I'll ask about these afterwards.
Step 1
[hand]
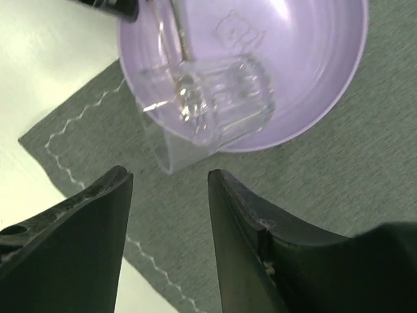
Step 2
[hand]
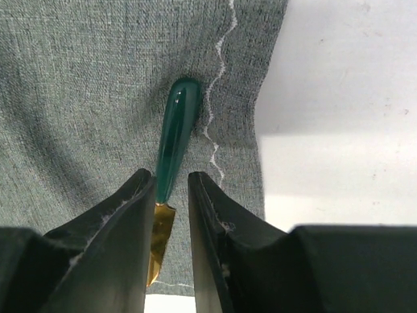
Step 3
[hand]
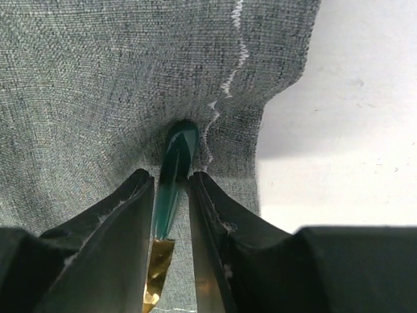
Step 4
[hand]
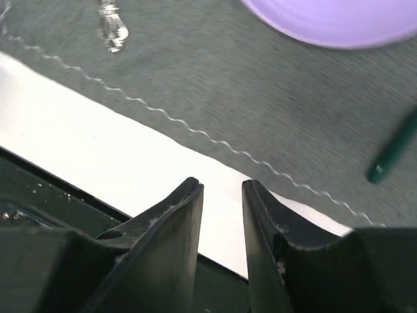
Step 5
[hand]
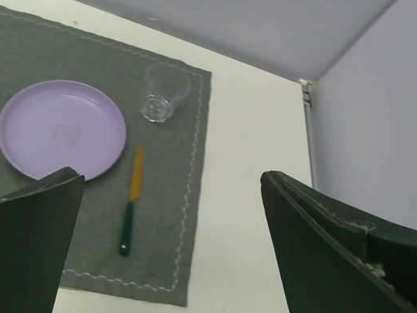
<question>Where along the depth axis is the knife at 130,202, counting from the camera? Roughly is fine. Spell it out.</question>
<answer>Fifty-one centimetres.</answer>
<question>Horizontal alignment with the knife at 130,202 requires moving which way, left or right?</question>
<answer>Left.</answer>
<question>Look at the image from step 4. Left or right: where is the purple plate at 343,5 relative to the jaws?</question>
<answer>Right.</answer>
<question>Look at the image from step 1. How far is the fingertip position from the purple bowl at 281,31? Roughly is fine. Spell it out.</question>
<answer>Nineteen centimetres.</answer>
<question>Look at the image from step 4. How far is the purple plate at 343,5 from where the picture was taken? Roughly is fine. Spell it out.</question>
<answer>Twenty centimetres.</answer>
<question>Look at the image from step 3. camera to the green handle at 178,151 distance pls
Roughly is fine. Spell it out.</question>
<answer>Fourteen centimetres.</answer>
